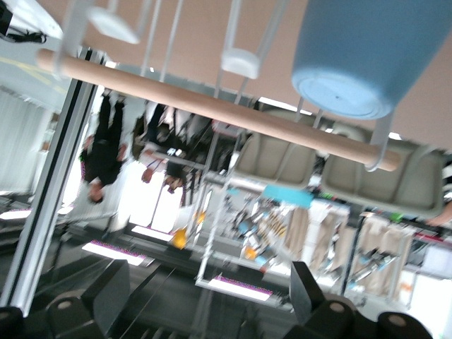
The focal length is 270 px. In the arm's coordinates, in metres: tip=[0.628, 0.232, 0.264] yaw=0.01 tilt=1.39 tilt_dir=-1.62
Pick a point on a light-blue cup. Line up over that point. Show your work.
Light-blue cup: pixel (364, 51)
Spot straight below the gripper: (257, 117)
Error right in the picture ≈ 0.034 m
Error up in the picture ≈ 0.065 m
Picture right, in the arm's axes = (cos(yaw), sin(yaw)) = (cos(0.01), sin(0.01)) = (1.000, 0.010)
Picture up, in the arm's axes = (-sin(yaw), cos(yaw)) = (-0.010, 1.000)
Move = error right · picture right + error up · picture up = 0.034 · (1.000, 0.010) + 0.065 · (-0.010, 1.000) = (0.033, 0.065) m
Target = tip + move = (0.628, 0.232) + (0.033, 0.065) = (0.661, 0.297) m
Distance to move = √(0.033² + 0.065²) = 0.073 m
Lined up before the move (within 0.02 m)? 0.073 ≥ 0.02, so no
